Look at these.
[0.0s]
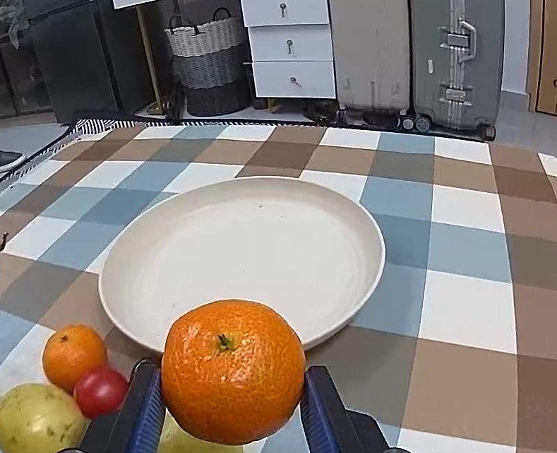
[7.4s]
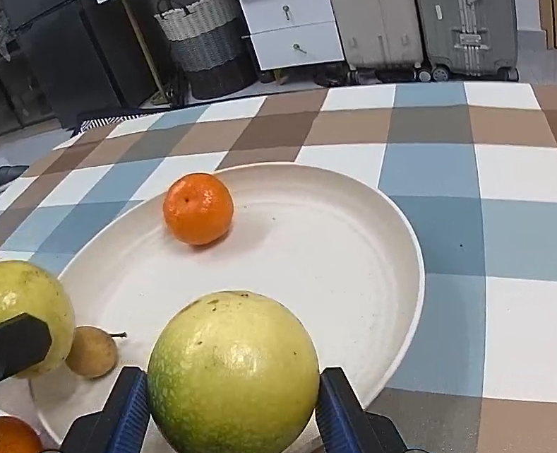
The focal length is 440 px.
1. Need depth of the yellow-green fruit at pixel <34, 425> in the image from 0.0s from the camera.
~19.4cm
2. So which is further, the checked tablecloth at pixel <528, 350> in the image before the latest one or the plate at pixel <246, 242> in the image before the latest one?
the plate
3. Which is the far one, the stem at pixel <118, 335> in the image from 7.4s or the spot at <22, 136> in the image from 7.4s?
the spot at <22, 136> in the image from 7.4s
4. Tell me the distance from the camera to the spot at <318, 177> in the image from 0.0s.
~49.5cm
